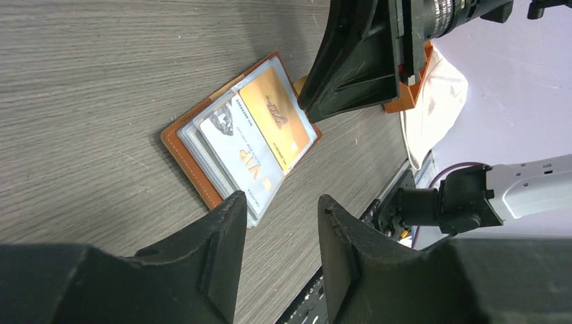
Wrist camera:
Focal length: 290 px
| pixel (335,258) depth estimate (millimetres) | 88 |
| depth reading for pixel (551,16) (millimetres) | 538 |
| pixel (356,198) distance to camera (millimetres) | 404 |
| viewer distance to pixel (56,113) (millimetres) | 153 |
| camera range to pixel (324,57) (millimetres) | 254 |
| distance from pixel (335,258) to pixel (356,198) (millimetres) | 327 |
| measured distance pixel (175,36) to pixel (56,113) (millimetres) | 99 |
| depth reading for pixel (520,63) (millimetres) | 586 |
